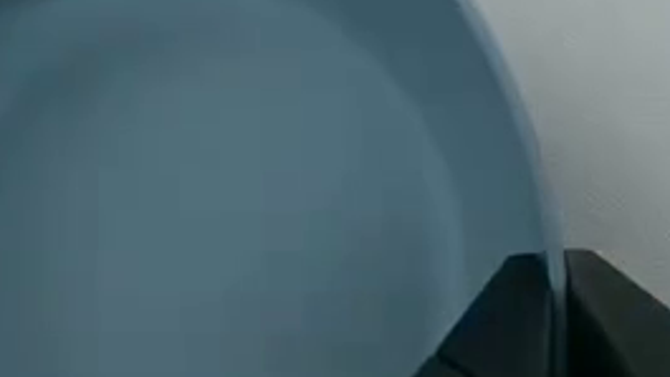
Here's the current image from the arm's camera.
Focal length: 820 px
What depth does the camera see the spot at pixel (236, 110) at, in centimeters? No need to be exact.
Its depth is about 16 centimeters.
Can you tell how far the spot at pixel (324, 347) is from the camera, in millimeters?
Somewhere near 156 millimeters.
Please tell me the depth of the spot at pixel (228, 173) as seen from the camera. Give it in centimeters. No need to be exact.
About 16 centimeters.
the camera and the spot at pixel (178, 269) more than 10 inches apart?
no
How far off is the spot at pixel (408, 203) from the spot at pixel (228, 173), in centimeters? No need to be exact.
approx 3 centimeters
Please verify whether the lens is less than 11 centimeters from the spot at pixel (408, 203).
no
